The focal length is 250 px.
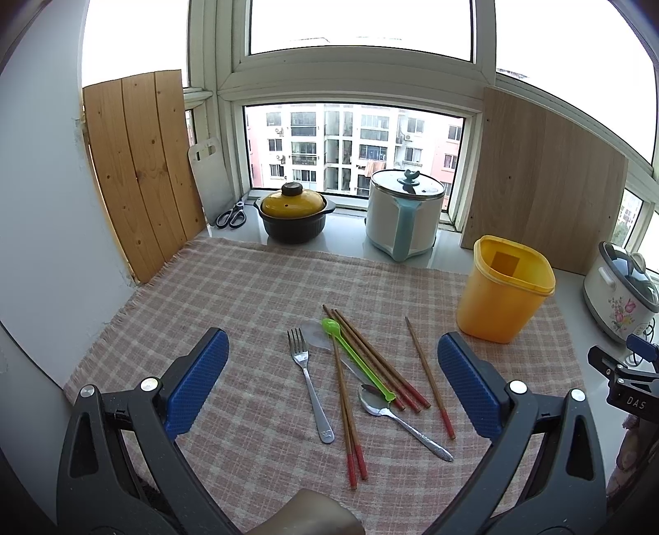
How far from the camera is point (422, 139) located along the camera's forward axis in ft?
1.963

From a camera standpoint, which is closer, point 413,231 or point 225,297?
point 225,297

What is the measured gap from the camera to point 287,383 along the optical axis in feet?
1.041

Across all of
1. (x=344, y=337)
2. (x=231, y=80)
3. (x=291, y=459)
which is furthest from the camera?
(x=231, y=80)

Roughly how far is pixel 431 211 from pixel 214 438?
0.545m

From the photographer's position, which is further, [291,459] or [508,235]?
[508,235]

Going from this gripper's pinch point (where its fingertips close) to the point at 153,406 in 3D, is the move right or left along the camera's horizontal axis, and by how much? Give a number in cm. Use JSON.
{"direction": "left", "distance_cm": 5.5}

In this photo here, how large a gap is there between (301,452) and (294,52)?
0.790 metres

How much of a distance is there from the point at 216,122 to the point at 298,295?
55.9cm

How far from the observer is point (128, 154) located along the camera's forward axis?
0.352 metres

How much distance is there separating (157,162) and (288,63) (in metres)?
0.398

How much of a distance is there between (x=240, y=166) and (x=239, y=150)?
0.055 metres

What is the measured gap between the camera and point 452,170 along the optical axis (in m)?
0.622

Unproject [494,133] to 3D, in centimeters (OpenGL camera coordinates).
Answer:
(37.6, 29.1, -43.9)

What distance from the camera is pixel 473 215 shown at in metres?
0.545

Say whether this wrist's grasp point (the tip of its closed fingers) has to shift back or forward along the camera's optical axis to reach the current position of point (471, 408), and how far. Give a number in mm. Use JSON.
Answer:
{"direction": "back", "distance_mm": 58}

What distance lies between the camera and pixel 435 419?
266 mm

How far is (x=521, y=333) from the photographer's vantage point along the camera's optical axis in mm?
366

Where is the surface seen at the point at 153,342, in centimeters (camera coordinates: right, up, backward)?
(-30.8, -14.3, -34.6)

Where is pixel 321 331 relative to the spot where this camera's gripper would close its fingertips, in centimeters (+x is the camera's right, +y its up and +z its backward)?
(-1.3, -7.6, -25.2)

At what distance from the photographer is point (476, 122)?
18.94 inches

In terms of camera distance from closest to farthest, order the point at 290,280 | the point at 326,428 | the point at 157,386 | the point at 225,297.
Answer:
the point at 157,386 < the point at 326,428 < the point at 225,297 < the point at 290,280

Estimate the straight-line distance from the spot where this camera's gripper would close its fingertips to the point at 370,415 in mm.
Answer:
229

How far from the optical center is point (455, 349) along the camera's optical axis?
0.303 feet

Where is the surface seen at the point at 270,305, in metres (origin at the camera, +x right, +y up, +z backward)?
(-0.106, -0.080, -0.436)

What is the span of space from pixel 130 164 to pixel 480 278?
0.656 meters

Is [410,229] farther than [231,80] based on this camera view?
No
